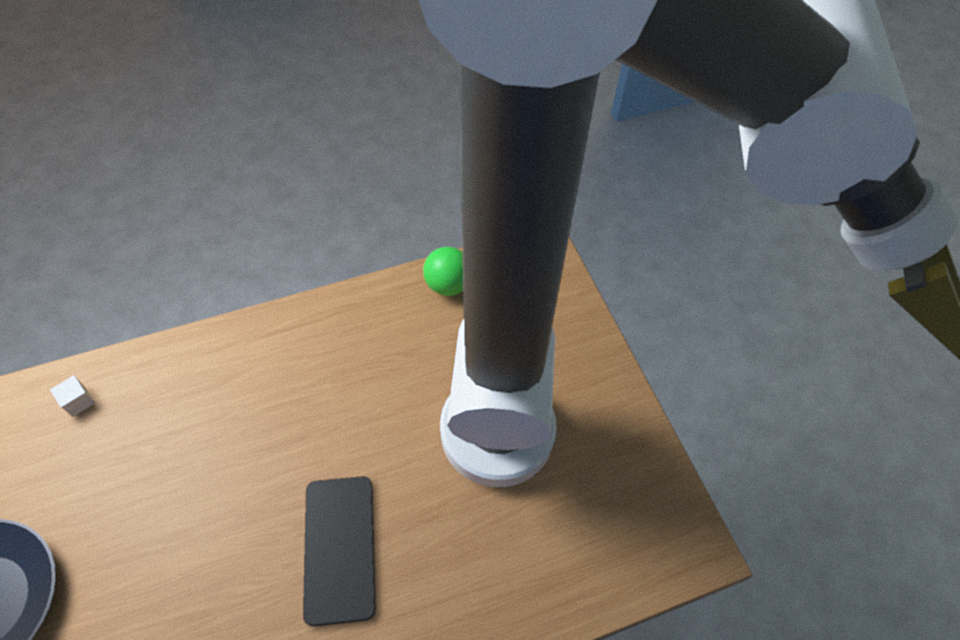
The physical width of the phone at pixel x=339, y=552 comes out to 77 millimeters.
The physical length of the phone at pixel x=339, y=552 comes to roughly 159 millimeters.
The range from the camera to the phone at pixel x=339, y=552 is 795 millimeters.
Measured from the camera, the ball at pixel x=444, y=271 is 936 millimeters away.
